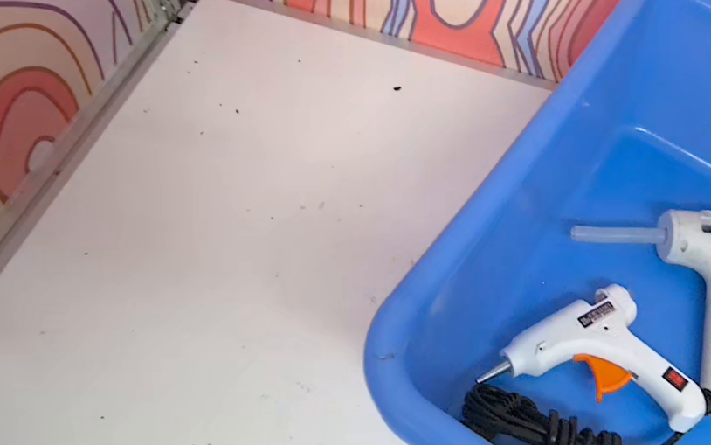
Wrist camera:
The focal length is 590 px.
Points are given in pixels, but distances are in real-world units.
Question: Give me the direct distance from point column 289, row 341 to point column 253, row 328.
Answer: Approximately 2.4 centimeters.

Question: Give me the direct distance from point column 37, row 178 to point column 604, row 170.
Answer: Approximately 45.4 centimeters.

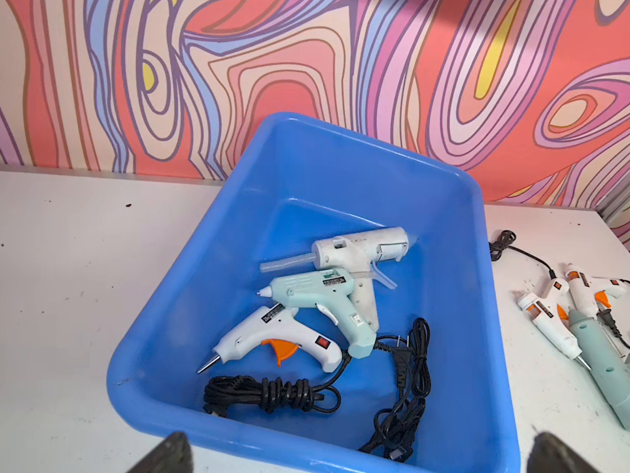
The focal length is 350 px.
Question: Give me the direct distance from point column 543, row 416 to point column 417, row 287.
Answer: Approximately 21.9 centimeters.

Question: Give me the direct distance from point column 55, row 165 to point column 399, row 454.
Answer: Approximately 58.3 centimeters.

